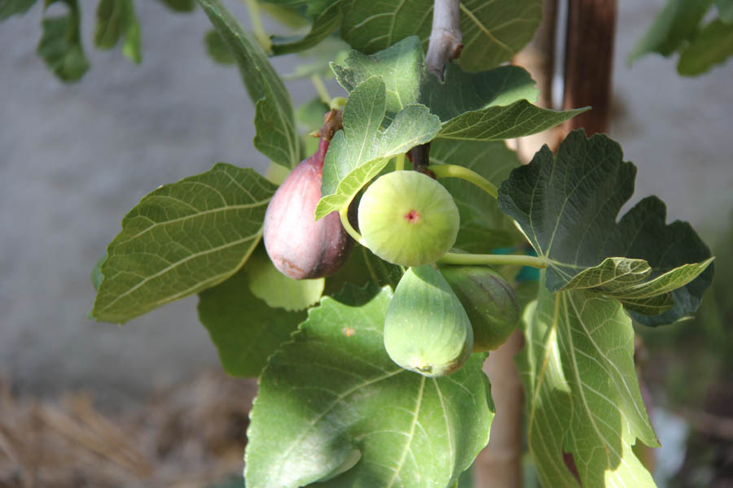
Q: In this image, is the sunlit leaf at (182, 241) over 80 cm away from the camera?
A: No
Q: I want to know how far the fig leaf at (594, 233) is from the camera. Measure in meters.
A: 0.47 m or so.
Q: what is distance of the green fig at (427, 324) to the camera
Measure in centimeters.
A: The camera is 39 cm from the green fig at (427, 324).
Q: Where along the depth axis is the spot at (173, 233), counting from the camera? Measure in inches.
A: The camera is 19 in from the spot at (173, 233).
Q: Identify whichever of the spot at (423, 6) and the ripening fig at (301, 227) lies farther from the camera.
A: The spot at (423, 6).
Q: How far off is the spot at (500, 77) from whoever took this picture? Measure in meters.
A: It's about 0.48 m away.
